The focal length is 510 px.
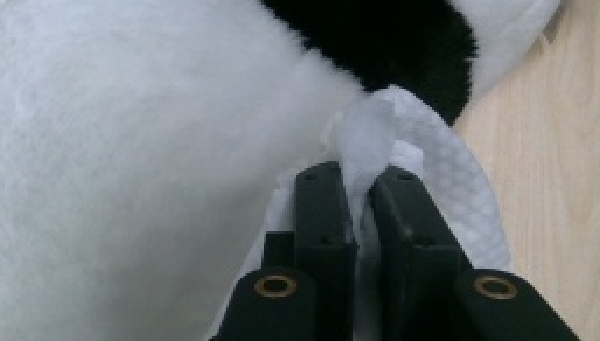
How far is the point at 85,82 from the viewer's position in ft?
0.36

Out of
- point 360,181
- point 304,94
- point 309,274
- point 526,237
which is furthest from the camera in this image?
point 526,237

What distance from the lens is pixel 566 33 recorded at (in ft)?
0.74

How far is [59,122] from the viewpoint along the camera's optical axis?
11.0 cm

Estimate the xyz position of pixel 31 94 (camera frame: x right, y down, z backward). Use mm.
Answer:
(-57, -16, -109)

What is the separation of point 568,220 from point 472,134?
0.169 feet

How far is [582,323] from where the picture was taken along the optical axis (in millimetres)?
191

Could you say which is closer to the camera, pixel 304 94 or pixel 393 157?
pixel 393 157

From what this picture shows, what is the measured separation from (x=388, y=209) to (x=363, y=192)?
11 mm

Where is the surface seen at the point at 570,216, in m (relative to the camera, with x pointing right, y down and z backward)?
(0.110, 0.018, -0.202)

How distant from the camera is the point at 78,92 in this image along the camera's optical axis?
110mm

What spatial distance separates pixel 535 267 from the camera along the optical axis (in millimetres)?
198

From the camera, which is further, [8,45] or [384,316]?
[8,45]

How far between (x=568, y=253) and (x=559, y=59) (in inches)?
3.38

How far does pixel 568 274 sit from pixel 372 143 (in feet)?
0.47

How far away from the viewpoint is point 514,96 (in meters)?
0.22

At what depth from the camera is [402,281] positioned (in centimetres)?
7.2

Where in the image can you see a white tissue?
(421,171)
